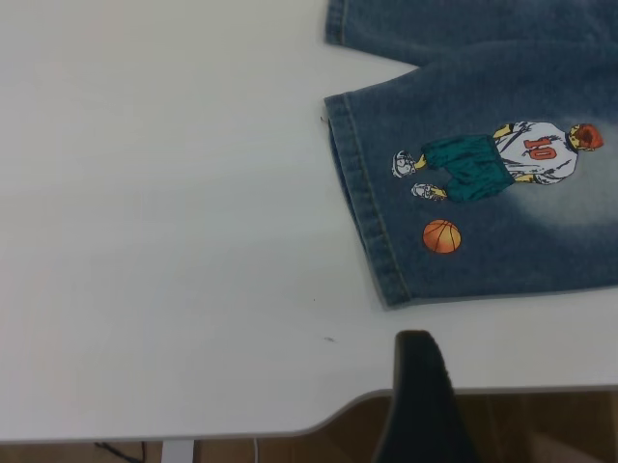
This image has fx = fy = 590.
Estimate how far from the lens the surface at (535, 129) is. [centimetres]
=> 42.7
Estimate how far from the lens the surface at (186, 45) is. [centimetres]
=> 50.0
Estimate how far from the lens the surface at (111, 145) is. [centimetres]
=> 45.2
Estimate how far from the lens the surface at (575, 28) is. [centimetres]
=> 46.3
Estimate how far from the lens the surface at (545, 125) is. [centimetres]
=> 42.8
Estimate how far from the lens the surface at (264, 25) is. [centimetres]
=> 50.5
